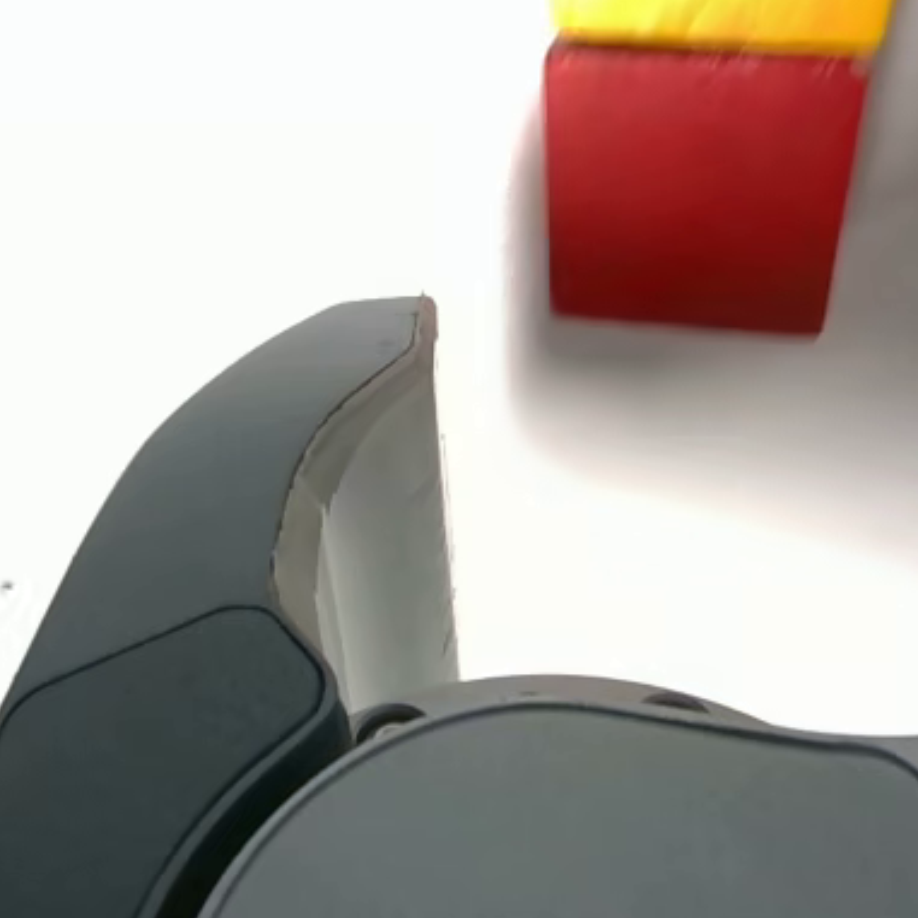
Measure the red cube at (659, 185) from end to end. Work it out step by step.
Actual size: about 3.8 cm
Opposite edges: (548, 179), (844, 197)
Size in pixels = sqrt((844 - 548)^2 + (197 - 179)^2) = 297 px
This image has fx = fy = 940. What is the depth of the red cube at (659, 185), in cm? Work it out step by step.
Depth = focal length * actual size / size in pixels = 940 * 3.8 / 297 = 12.0 cm
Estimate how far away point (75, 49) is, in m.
0.190
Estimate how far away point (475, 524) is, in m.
0.229
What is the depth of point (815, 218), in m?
0.122
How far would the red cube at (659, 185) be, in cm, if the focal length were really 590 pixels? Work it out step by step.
Depth = focal length * actual size / size in pixels = 590 * 3.8 / 297 = 7.5 cm
